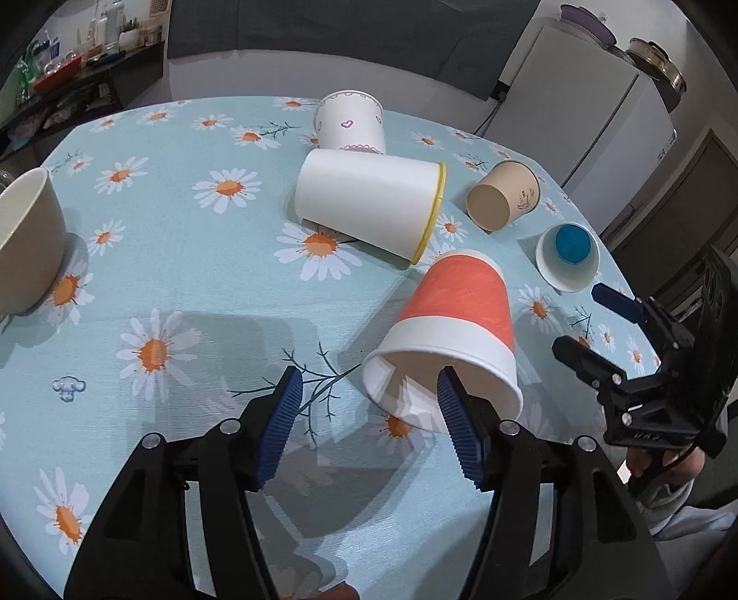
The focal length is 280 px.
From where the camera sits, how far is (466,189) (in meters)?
0.32

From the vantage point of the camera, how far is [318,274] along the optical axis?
185mm

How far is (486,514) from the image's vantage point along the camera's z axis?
12.5 cm

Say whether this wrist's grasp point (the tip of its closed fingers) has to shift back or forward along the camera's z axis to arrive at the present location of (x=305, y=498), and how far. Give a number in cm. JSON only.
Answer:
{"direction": "back", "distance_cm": 1.9}

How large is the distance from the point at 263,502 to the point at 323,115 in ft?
0.97

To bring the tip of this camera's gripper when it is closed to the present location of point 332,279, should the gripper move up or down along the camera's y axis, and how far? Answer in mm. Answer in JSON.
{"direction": "up", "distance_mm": 49}

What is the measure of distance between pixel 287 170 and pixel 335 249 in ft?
0.34

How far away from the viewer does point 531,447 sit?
2.53 inches

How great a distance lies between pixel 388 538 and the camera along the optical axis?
0.11m

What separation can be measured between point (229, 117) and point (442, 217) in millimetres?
289

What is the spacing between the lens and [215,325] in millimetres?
144

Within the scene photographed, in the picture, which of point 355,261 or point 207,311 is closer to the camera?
point 207,311

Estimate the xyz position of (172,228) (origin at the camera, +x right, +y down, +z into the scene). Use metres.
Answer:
(-0.143, -0.053, 0.167)

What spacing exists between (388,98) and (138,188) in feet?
3.05

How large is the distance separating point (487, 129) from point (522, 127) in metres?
0.20

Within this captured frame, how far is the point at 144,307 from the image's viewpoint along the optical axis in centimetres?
13.3

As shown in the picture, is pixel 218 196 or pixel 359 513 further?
pixel 218 196

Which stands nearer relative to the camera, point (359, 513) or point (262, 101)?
point (359, 513)

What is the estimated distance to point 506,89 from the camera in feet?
2.66

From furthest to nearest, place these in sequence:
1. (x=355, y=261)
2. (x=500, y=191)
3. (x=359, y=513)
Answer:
1. (x=500, y=191)
2. (x=355, y=261)
3. (x=359, y=513)

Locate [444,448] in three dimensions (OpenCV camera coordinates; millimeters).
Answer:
(44, 85, 145)

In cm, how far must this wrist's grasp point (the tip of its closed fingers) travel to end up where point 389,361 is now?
2.2

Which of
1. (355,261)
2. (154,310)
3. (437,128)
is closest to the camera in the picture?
(154,310)

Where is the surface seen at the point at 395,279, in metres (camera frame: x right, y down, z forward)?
(0.019, -0.015, 0.201)

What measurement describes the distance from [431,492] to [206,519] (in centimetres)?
12.6

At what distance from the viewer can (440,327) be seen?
114 mm

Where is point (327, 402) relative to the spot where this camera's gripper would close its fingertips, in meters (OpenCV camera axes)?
(-0.021, 0.019, 0.011)
